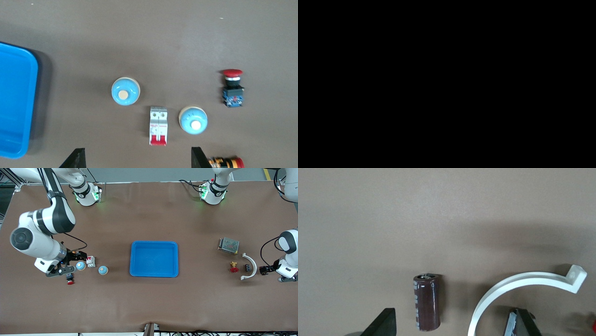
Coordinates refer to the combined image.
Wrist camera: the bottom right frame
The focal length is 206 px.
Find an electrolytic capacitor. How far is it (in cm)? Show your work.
Position in the image: (427, 301)
Edge pixels: (427, 273), (427, 330)
Size in pixels = 330 - 273 = 57 px
Actual size ~ 6.6 cm
Depth = focal length * actual size / size in pixels = 206 * 6.6 / 57 = 23.9 cm
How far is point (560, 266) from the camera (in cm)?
24.0
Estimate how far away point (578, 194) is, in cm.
23.2
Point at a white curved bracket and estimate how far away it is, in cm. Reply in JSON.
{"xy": [507, 284], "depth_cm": 22.6}
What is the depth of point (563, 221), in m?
0.236
